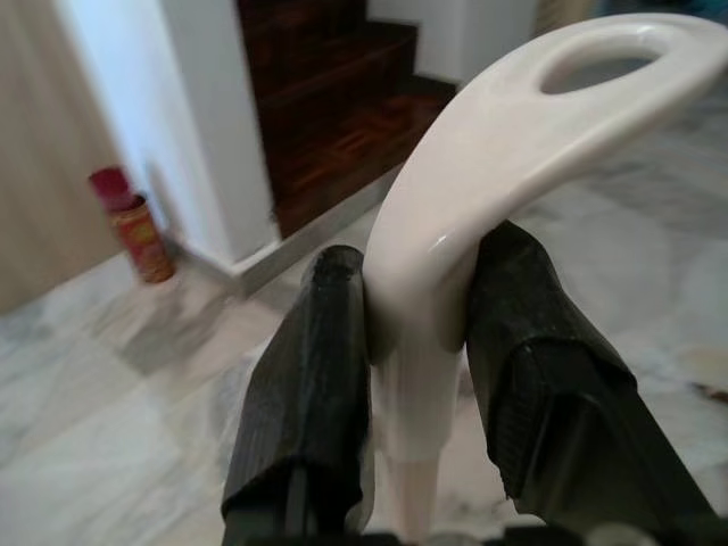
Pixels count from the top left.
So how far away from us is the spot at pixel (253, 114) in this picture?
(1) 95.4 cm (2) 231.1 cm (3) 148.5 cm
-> 1
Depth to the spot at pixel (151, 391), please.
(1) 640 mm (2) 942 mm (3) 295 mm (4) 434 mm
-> 2
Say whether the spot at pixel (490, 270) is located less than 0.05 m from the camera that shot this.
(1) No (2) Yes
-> 1
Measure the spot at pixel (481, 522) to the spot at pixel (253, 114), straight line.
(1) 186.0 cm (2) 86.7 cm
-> 2
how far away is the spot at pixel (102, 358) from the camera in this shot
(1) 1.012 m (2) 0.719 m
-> 1
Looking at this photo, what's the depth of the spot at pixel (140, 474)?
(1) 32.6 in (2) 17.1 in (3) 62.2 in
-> 1
